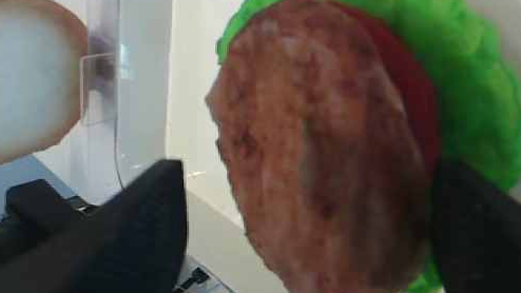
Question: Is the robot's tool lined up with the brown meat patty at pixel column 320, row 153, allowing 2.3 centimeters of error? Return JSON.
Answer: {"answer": true}

